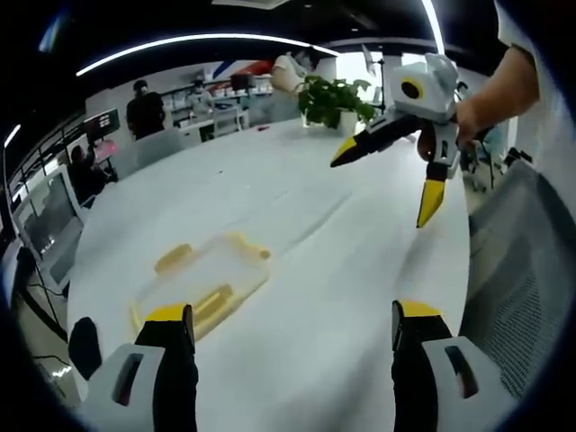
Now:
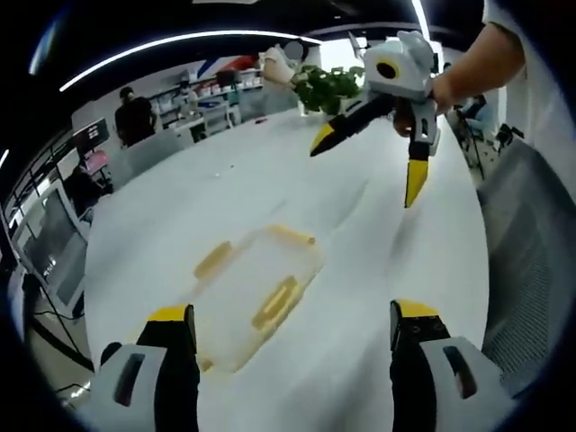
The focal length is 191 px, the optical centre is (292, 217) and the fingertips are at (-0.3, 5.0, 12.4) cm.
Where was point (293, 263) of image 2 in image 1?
[242, 273]
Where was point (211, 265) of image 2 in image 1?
[172, 263]
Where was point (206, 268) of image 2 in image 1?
[166, 265]
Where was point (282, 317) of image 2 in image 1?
[215, 321]
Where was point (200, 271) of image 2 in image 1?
[160, 266]
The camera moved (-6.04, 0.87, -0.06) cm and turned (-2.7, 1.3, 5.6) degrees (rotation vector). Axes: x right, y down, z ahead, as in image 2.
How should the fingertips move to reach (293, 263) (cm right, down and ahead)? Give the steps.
Match in image 1: (242, 273)
Lens distortion: small
Corrected for the turn = (242, 273) rotated by (2.7, -1.3, -5.6) degrees = (243, 268)
Disparity in x = 243 - 293 = -50 px
Pixels from centre = 243 - 292 = -49 px
Depth = (focal length * move right - pixels from centre * move ahead) / disparity = (191 * (-6.04) - (-49) * (-0.06)) / (-50) = (-1153.64 - 2.94) / (-50) = -1156.58 / (-50) = 23.1 cm
Right of the camera ≈ 0.1 cm
Down from the camera ≈ 5.7 cm
Offset = (right, down, depth) - fingertips = (0.1, 5.7, 23.1) - (-0.3, 5.0, 12.4) = (0.4, 0.7, 10.7) cm
Between the fingers? no
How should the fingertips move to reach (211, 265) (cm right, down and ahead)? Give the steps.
Match in image 1: (172, 263)
Lens distortion: too large to triangulate
Depth ≈ 20.9 cm
Right of the camera ≈ -9.7 cm
Down from the camera ≈ 5.8 cm
Offset = (right, down, depth) - fingertips = (-9.7, 5.8, 20.9) - (-0.3, 5.0, 12.4) = (-9.4, 0.8, 8.5) cm
Between the fingers? no
